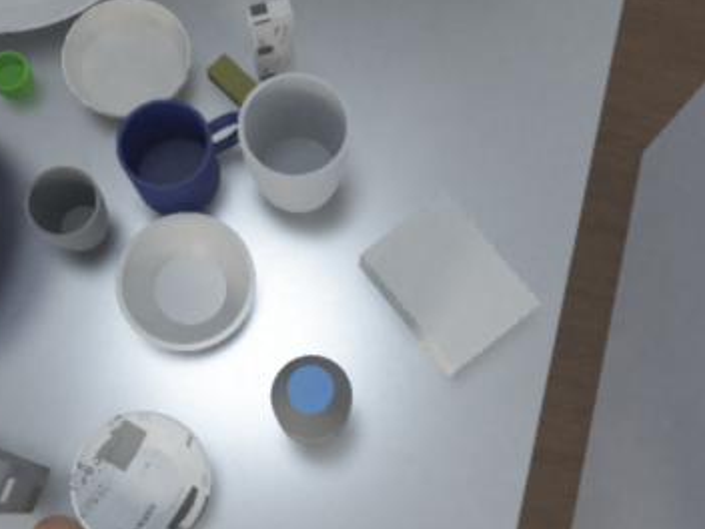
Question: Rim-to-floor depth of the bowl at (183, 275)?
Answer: 2.9 cm.

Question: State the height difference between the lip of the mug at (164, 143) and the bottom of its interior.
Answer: 6.9 cm.

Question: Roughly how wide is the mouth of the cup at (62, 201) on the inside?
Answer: 5.0 cm.

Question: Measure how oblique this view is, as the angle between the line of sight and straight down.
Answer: 14 degrees.

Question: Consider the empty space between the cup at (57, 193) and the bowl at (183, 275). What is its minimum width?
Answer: 2.2 cm.

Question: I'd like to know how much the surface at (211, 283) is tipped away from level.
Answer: 0 degrees.

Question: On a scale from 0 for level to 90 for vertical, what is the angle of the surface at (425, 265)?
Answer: 0 degrees.

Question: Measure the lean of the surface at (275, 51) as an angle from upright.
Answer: 0 degrees.

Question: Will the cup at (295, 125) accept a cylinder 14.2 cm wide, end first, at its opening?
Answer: No.

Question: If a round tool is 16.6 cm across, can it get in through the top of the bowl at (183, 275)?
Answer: No.

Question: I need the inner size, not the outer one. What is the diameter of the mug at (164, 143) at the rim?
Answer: 6.4 cm.

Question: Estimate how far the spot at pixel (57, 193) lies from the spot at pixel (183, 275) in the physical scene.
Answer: 11.5 cm.

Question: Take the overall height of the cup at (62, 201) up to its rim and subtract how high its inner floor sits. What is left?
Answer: 6.5 cm.

